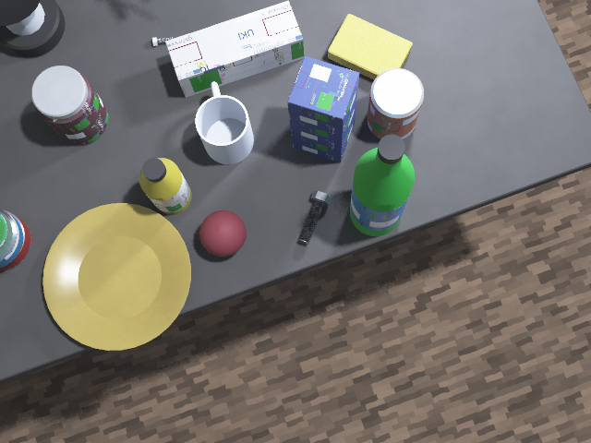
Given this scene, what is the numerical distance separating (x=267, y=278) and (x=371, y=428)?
0.77m

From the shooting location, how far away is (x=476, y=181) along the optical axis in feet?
4.02

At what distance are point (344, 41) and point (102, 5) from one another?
15.38 inches

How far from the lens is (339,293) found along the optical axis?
1.91 metres

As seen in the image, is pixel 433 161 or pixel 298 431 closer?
pixel 433 161

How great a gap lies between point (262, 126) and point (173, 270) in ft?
0.84

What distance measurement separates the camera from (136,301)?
119.7 centimetres

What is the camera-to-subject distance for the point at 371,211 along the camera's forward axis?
1075mm

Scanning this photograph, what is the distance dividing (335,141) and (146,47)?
1.180 ft

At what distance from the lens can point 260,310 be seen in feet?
6.27

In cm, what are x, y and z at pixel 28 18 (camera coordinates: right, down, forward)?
(-39.7, -30.1, 122.9)

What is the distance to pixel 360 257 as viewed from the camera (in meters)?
1.93

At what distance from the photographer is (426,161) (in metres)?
1.23

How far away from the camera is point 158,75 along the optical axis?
1.28 meters

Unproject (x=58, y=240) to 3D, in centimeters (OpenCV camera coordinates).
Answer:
(-34.5, 2.8, 120.6)

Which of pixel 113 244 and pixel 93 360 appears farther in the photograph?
pixel 93 360

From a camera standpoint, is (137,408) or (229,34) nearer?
(229,34)
